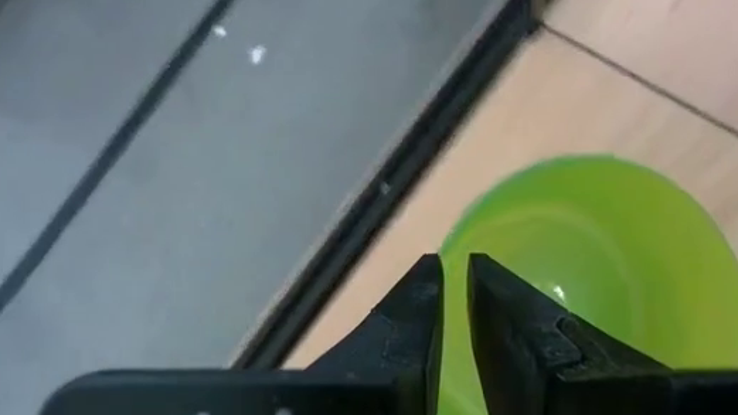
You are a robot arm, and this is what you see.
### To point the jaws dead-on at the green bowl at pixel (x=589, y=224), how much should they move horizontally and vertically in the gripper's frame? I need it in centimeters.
6.3 centimetres to the right / 2.1 centimetres down

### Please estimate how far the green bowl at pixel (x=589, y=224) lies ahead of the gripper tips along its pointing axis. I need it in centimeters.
Approx. 8.4 centimetres

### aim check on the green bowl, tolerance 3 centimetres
No

